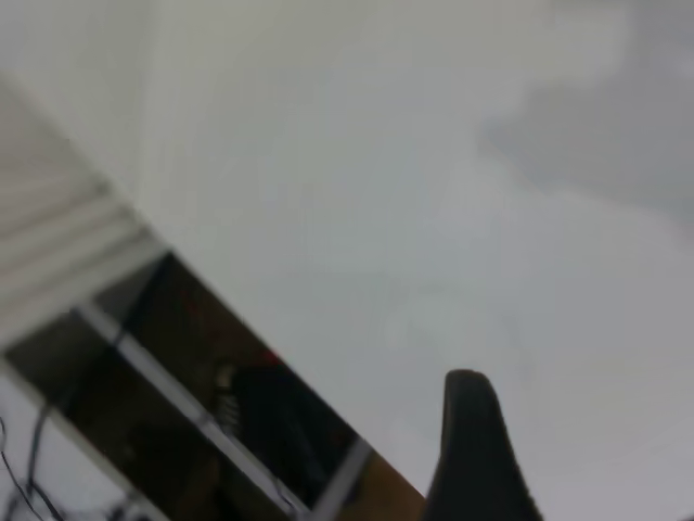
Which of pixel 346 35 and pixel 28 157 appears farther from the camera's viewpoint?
pixel 28 157

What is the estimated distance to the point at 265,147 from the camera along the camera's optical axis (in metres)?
0.454

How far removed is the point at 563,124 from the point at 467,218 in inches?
3.15

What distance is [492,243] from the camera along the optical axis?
1.357 ft

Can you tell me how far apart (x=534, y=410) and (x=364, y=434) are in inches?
5.50

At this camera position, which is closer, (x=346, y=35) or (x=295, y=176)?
(x=346, y=35)

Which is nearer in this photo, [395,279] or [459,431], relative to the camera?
[459,431]

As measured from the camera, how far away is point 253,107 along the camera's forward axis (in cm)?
44.6

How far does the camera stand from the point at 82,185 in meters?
0.516

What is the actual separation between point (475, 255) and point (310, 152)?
0.128m

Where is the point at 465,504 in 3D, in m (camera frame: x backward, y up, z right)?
(-0.085, -0.030, 0.014)

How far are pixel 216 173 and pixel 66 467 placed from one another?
1.667 feet

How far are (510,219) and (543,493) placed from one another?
20.8cm

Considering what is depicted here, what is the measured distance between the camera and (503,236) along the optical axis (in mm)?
409

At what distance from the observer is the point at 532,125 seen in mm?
375

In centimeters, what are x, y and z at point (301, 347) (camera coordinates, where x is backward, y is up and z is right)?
(-51.5, -6.2, -4.1)

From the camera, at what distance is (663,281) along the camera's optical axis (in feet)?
1.248

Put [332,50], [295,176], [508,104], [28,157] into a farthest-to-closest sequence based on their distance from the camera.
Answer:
[28,157] → [295,176] → [332,50] → [508,104]

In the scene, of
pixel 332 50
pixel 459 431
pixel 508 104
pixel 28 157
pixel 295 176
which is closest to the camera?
pixel 459 431

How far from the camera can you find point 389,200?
0.431m

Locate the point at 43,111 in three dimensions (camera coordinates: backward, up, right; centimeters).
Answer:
(-52.3, 12.3, -24.2)

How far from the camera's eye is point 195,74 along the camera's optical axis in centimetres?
45.4

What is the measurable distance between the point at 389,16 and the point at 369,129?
6.7cm
